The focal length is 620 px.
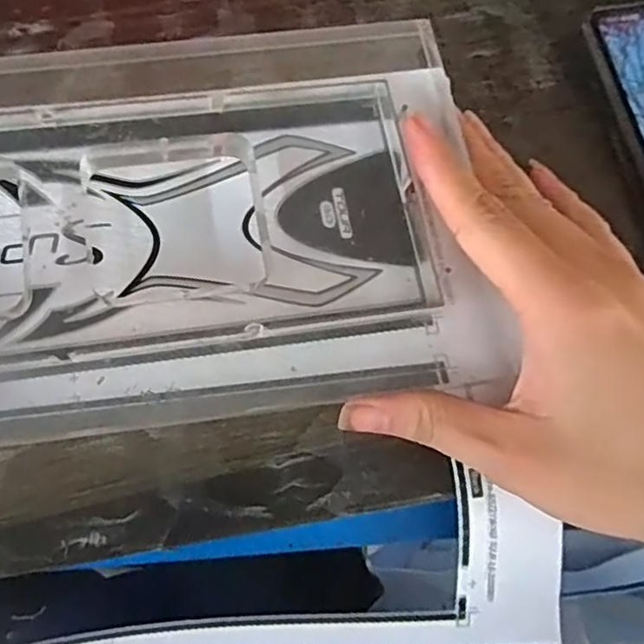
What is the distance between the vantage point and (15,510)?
0.202m

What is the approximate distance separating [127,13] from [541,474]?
0.825 ft

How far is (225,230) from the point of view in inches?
9.69

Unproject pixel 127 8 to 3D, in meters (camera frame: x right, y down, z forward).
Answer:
(-0.092, -0.145, 0.266)

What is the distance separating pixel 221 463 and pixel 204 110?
0.451 feet

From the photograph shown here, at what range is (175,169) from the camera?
0.819 ft

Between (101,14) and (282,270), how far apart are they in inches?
5.88

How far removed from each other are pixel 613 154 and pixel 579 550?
240 millimetres

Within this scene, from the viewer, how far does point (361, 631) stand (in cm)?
25.9

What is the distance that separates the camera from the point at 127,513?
8.36 inches

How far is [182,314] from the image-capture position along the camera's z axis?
224 millimetres

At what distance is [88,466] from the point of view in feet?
0.695

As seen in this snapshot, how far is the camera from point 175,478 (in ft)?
0.717

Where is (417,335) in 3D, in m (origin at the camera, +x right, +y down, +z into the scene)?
(0.031, 0.005, 0.246)

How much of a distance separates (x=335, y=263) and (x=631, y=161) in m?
0.134

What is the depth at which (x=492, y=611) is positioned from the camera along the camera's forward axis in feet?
0.836

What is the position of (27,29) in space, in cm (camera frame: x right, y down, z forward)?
(-13.4, -13.1, 25.1)

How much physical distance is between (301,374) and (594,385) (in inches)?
3.63
